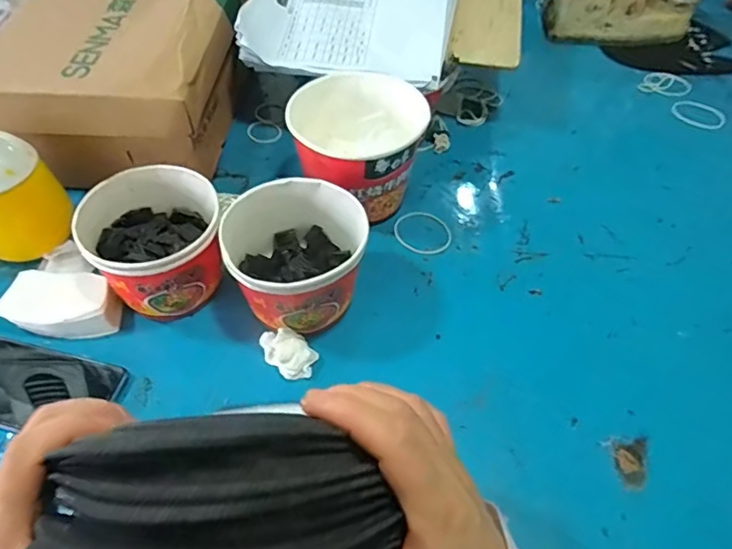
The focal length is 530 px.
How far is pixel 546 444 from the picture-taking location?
0.42 metres

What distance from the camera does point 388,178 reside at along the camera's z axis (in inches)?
20.09

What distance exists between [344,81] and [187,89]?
15.3 cm

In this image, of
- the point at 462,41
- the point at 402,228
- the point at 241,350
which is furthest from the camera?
the point at 462,41

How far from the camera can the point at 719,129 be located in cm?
69.6

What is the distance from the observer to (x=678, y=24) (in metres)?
0.81

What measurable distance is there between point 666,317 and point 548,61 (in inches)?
17.61

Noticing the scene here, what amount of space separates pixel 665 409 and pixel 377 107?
0.38 meters

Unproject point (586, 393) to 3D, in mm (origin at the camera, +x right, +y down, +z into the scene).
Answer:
(181, 99, 447)

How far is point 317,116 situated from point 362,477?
413mm

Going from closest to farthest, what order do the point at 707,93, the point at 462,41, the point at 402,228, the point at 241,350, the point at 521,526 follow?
the point at 521,526 → the point at 241,350 → the point at 402,228 → the point at 462,41 → the point at 707,93

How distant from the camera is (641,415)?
434 millimetres

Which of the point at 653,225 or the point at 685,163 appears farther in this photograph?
the point at 685,163

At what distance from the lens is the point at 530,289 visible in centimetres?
51.4

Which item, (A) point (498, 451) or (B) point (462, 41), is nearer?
(A) point (498, 451)

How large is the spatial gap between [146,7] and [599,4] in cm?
60.9

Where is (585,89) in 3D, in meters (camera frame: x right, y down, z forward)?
(0.292, -0.248, 0.747)

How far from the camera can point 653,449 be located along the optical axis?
417mm

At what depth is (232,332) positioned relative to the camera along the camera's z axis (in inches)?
18.44

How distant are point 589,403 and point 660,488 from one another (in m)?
0.08

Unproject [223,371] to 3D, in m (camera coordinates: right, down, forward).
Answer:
(-0.124, 0.084, 0.446)

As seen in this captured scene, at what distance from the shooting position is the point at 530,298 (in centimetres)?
50.7

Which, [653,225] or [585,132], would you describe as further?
[585,132]
